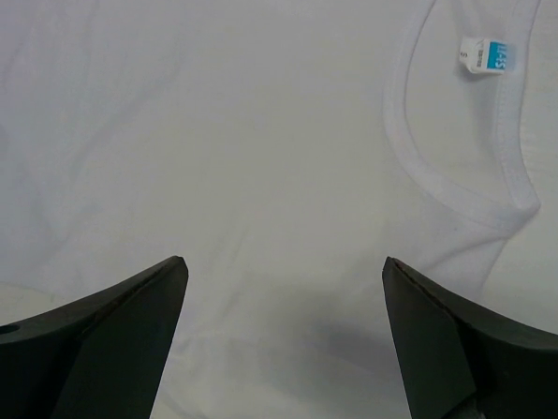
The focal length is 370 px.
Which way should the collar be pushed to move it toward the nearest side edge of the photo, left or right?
right

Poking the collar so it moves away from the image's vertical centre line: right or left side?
left

